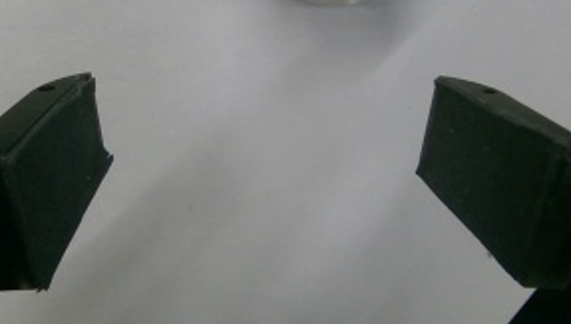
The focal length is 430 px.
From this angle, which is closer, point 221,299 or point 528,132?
point 528,132

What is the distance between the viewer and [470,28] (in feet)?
0.603

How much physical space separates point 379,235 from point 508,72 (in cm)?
8.8

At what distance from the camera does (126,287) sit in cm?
13.4

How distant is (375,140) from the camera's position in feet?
0.541

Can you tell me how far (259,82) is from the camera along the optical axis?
0.158m

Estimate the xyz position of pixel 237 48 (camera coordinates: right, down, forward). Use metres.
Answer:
(-0.018, -0.043, 0.159)

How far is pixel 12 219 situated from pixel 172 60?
0.316 feet

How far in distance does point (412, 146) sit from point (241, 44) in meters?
0.075

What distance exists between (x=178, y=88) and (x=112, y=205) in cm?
4.7

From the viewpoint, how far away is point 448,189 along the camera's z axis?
0.337 feet

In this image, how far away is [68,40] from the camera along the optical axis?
14.5 centimetres

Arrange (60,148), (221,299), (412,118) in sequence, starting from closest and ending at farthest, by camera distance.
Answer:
(60,148) → (221,299) → (412,118)

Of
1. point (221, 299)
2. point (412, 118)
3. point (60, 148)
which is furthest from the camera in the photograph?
point (412, 118)

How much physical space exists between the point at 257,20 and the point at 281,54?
0.016m

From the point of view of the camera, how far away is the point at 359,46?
6.73 inches

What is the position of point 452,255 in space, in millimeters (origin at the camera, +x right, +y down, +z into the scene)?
(60, 34, 165)

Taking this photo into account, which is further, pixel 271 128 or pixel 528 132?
pixel 271 128

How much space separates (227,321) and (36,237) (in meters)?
0.082

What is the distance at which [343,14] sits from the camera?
0.173 metres

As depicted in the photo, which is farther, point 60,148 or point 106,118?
point 106,118

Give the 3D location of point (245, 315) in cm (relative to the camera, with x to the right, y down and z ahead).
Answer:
(-1.3, 5.0, 14.3)

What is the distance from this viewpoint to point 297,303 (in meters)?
0.148
